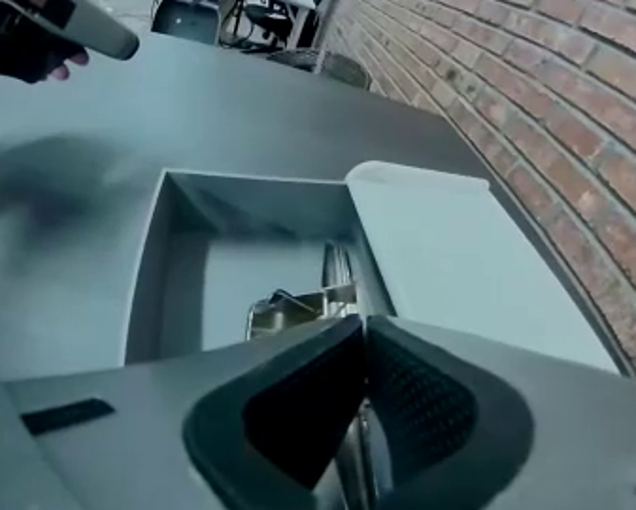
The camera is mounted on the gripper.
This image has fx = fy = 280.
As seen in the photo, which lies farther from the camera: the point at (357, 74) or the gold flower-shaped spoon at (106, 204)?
The camera can't see the gold flower-shaped spoon from here.
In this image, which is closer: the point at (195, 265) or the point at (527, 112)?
The point at (195, 265) is nearer.
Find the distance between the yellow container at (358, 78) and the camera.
I can't answer that: there isn't a yellow container in the photo.
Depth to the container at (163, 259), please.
Around 16.8 centimeters.
